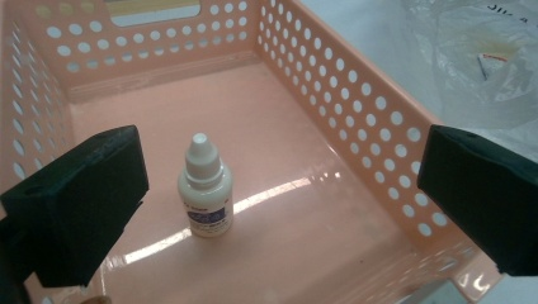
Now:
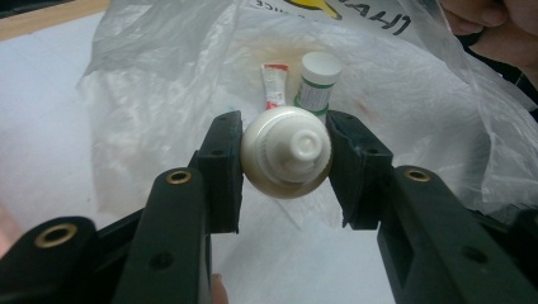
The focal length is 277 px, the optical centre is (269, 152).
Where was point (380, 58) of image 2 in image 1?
out of view
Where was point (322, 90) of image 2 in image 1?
out of view
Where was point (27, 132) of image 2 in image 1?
hidden
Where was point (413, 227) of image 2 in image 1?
on the gripper
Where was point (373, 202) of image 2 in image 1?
on the gripper
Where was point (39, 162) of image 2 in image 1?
hidden
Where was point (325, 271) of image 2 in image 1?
out of view
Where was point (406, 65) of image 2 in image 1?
out of view
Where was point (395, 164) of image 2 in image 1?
out of view
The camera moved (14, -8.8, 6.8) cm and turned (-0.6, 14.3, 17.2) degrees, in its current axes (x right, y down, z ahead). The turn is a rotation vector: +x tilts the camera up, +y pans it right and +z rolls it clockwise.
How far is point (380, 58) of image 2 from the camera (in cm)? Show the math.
Same point in image 1: out of view, so can't triangulate
Estimated depth ≈ 38.2 cm
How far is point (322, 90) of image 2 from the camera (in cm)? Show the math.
Same point in image 1: out of view, so can't triangulate
Estimated depth ≈ 27.4 cm
